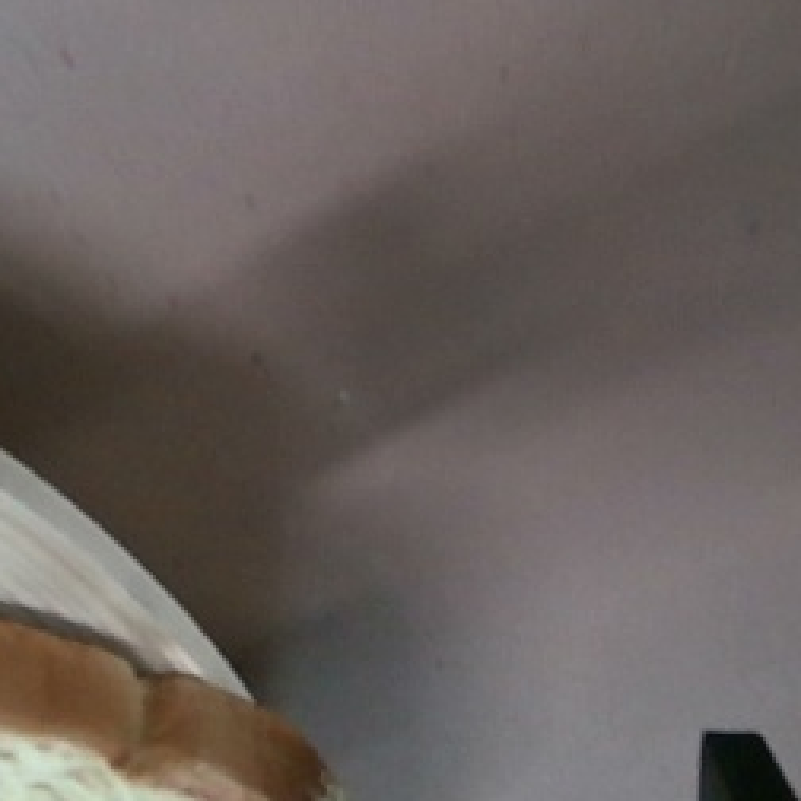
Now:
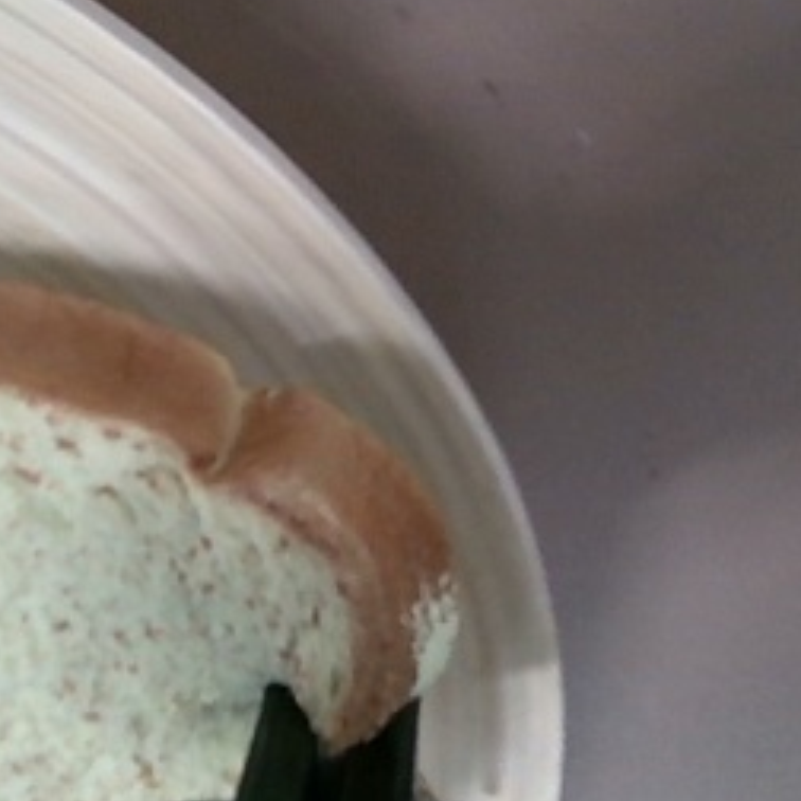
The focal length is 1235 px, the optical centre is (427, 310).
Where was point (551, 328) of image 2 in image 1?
[333, 553]
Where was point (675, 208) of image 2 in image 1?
[433, 452]
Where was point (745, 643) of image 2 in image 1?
out of view
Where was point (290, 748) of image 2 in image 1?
on the gripper
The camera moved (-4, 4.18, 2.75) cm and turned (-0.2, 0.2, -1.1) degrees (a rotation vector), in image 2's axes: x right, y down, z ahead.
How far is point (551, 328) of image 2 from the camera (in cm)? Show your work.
Same point in image 1: (333, 553)
Lens distortion: small
Corrected for the turn = (333, 553) rotated by (0.2, -0.2, 1.1) degrees = (324, 547)
Disparity in x = 324 − 551 = -227 px
Pixels from centre = 324 − 427 = -103 px
Depth = (focal length × move right − pixels from centre × move ahead) ÷ disparity = (1235 × (-4) − (-103) × 2.75) ÷ (-227) = (-4940 − (-283.25)) ÷ (-227) = -4656.75 ÷ (-227) = 20.5 cm
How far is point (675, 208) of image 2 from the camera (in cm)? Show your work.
Same point in image 1: (433, 452)
Lens distortion: small
Corrected for the turn = (433, 452) rotated by (0.2, -0.2, 1.1) degrees = (426, 448)
Disparity in x = 426 − 675 = -249 px
Pixels from centre = 426 − 427 = -1 px
Depth = (focal length × move right − pixels from centre × move ahead) ÷ disparity = (1235 × (-4) − (-1) × 2.75) ÷ (-249) = (-4940 − (-2.75)) ÷ (-249) = -4937.25 ÷ (-249) = 19.8 cm
